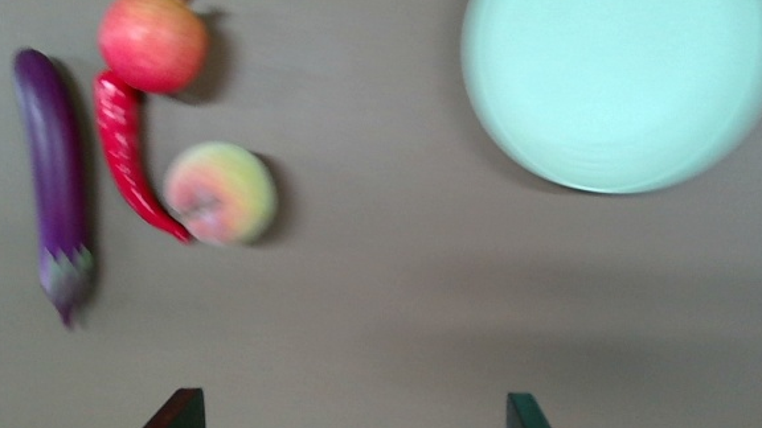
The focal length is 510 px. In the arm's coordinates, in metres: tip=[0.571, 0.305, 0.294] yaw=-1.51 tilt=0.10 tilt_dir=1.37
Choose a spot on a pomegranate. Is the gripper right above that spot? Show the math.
Pomegranate: pixel (154, 38)
Going straight down, the gripper lands at: (411, 255)
Offset right in the picture: about -0.188 m
Offset up in the picture: about 0.174 m
Picture right, in the arm's axes = (cos(yaw), sin(yaw)) = (cos(-1.51), sin(-1.51)) = (0.061, -0.998)
Picture up, in the arm's axes = (-sin(yaw), cos(yaw)) = (0.998, 0.061)
Move = offset right * picture right + offset up * picture up = -0.188 * (0.061, -0.998) + 0.174 * (0.998, 0.061) = (0.162, 0.198) m
Target = tip + move = (0.571, 0.305) + (0.162, 0.198) = (0.733, 0.503) m
Length of the move = sqrt(0.162^2 + 0.198^2) = 0.256 m
Lined up (within 0.02 m)? 0.256 >= 0.02, so no
